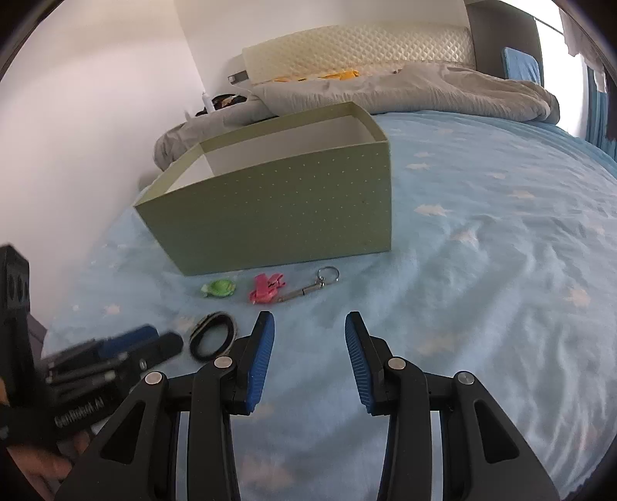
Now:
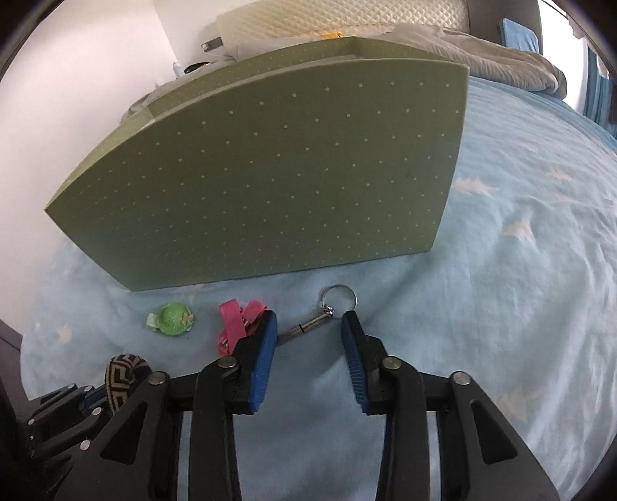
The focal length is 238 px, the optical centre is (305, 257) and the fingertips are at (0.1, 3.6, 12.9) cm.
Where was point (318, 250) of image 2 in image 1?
[317, 247]
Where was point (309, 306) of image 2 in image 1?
[310, 279]
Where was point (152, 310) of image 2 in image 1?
[205, 283]
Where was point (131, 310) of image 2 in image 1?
[185, 285]
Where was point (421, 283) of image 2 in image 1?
[382, 267]
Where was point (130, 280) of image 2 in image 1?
[188, 267]
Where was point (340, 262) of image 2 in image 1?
[331, 256]
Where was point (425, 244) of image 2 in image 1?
[385, 245]
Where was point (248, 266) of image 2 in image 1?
[272, 258]
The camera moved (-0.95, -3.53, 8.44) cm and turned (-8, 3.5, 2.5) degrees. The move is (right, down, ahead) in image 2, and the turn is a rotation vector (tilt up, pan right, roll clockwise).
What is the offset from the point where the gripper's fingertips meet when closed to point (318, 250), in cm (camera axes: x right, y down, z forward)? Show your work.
Match in image 1: (317, 247)
Lens distortion: small
Corrected for the turn = (317, 247) rotated by (8, -3.5, -2.5) degrees = (301, 213)
Shift in y = 213 - 250 = -37 px
Pixels from centre = 213 - 257 = -44 px
Depth = (focal length * move down - pixels from centre * move ahead) / shift = (238 * (-3.53) - (-44) * 8.44) / (-37) = (-840.14 - (-371.36)) / (-37) = -468.78 / (-37) = 12.7 cm
Right of the camera = (x - centre x) * depth / focal length = (318 - 305) * 12.7 / 238 = 0.7 cm
Down from the camera = (y - centre y) * depth / focal length = (250 - 257) * 12.7 / 238 = -0.4 cm
From the fingertips = (right, down, depth) - fingertips = (0.7, -0.4, 12.7) - (0.1, 3.6, 12.9) = (0.6, -4.0, -0.2) cm
Would the fingertips close on that exact spot? no
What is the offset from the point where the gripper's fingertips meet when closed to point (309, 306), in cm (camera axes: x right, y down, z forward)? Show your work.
Match in image 1: (310, 279)
Lens distortion: small
Corrected for the turn = (310, 279) rotated by (8, -3.5, -2.5) degrees = (296, 246)
Shift in y = 246 - 306 = -60 px
Pixels from centre = 246 - 257 = -11 px
Depth = (focal length * move down - pixels from centre * move ahead) / shift = (238 * (-3.53) - (-11) * 8.44) / (-60) = (-840.14 - (-92.84)) / (-60) = -747.3 / (-60) = 12.5 cm
Right of the camera = (x - centre x) * depth / focal length = (309 - 305) * 12.5 / 238 = 0.2 cm
Down from the camera = (y - centre y) * depth / focal length = (306 - 257) * 12.5 / 238 = 2.6 cm
From the fingertips = (right, down, depth) - fingertips = (0.2, 2.6, 12.5) - (0.1, 3.6, 12.9) = (0.1, -1.0, -0.4) cm
Would the fingertips close on that exact spot? maybe
